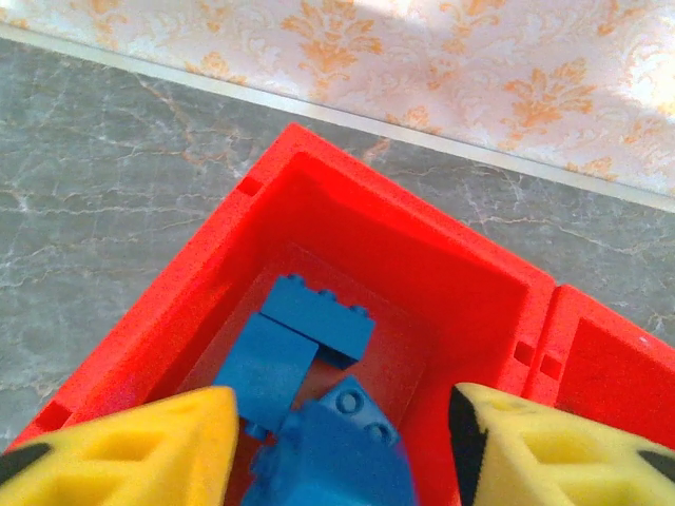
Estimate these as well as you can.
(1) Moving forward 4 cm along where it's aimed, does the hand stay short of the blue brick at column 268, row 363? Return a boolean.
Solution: true
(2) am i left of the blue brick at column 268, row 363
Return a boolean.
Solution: false
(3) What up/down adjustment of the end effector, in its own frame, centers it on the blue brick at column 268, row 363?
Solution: 4 cm down
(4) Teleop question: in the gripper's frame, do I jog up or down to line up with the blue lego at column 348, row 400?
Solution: down
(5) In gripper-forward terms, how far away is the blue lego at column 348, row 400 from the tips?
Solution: 5 cm
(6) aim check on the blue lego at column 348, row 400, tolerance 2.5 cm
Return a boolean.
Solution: false
